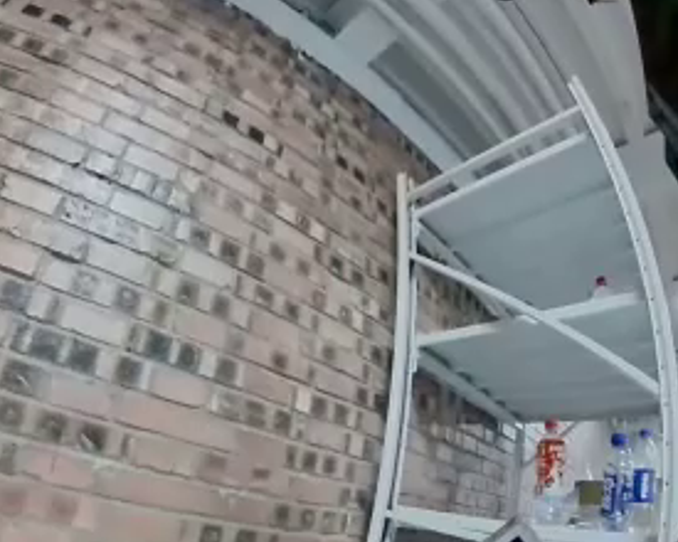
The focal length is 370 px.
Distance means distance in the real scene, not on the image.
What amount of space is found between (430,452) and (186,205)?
3.201 ft

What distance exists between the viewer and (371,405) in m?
0.942

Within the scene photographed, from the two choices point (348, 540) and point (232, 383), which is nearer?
point (232, 383)

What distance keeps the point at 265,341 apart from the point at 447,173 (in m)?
0.772

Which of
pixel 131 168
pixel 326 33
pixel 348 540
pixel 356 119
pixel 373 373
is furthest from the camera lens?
pixel 326 33

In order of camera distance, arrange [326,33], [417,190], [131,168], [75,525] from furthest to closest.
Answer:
[326,33] → [417,190] → [131,168] → [75,525]

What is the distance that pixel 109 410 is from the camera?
472mm

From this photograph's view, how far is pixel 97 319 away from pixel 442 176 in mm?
1041

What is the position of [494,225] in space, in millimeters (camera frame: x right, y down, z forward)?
(489, -149, 1272)

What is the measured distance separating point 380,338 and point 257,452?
497mm

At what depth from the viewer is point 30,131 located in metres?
0.527

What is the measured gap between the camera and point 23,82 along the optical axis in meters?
0.546

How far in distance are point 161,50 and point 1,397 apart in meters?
0.897

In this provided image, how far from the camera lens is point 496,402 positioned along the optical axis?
138.5 cm

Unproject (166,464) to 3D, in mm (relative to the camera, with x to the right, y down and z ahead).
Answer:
(-266, 321, 513)

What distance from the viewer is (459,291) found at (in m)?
1.547

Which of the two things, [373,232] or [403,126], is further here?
[403,126]

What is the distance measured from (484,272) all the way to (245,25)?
1.153 m

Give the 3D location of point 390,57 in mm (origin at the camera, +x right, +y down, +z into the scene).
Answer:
(262, -883, 1619)

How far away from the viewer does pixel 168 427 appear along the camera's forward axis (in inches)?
21.20

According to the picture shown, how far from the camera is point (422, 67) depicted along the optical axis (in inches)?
65.04

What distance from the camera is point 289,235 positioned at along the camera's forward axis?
912mm

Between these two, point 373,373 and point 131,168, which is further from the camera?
point 373,373
